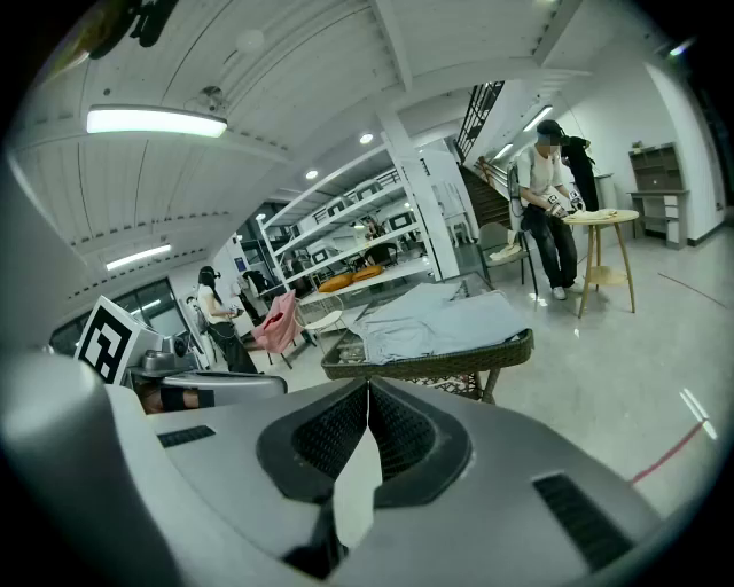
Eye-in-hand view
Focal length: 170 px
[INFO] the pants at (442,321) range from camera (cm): 52.2
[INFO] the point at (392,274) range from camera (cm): 188.1
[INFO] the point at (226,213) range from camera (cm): 276.1
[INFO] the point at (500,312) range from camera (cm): 42.7
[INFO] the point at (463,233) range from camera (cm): 378.0
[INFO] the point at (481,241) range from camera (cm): 168.6
